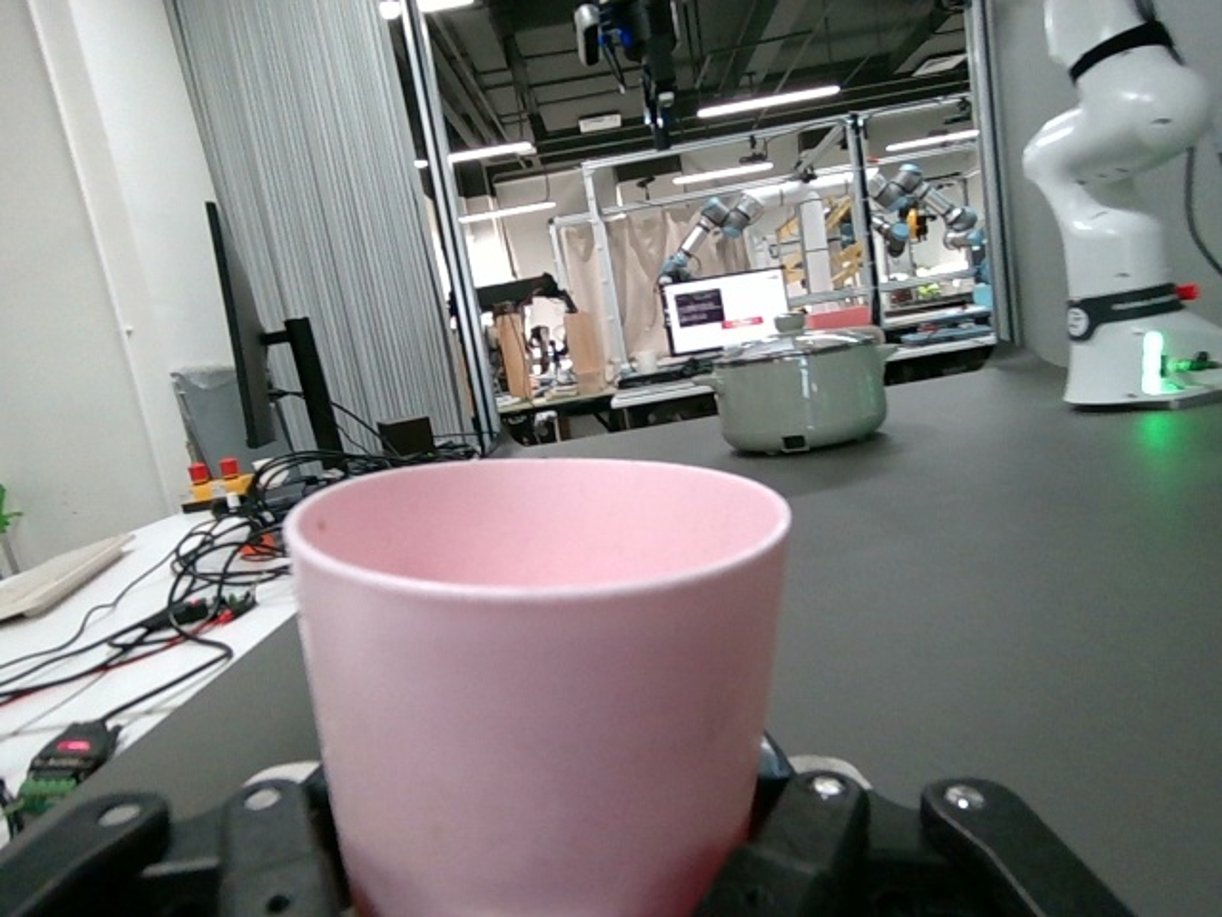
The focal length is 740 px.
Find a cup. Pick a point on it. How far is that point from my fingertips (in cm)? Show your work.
Where the fingertips would meet: at (570, 746), depth ≈ 16.4 cm
Cup: at (541, 667), depth ≈ 7.8 cm
Forward = object depth - fingertip depth = 7.8 - 16.4 = -8.6 cm
Right of the fingertips ≈ 0.2 cm
Down from the fingertips ≈ -4.1 cm
Distance = √(forward² + right² + down²) = √((-8.6)² + 0.2² + (-4.1)²) = 9.5 cm
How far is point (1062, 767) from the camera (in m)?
0.292
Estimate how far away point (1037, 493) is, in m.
0.660
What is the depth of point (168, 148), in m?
2.492
